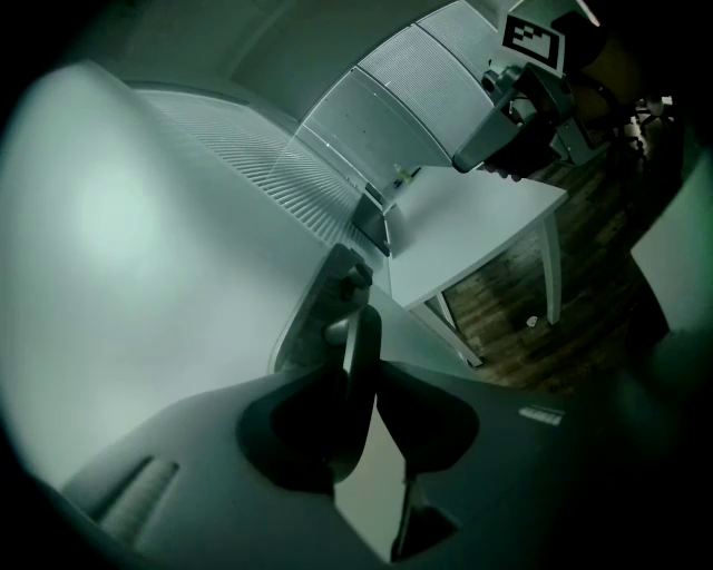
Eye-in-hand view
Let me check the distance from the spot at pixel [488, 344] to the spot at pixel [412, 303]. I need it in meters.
0.694 m

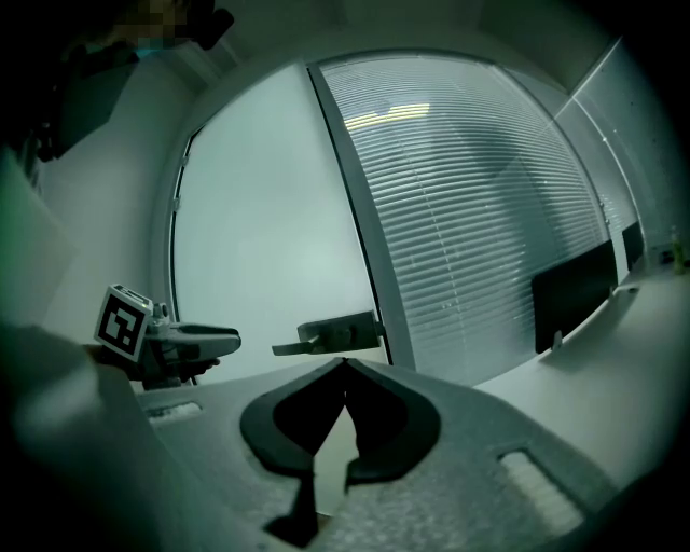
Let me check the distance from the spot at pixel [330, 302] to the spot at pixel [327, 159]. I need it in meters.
0.431 m

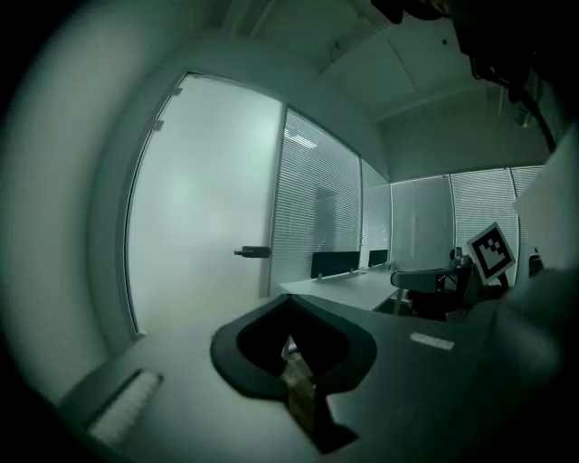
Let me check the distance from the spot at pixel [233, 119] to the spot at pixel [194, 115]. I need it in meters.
0.270 m

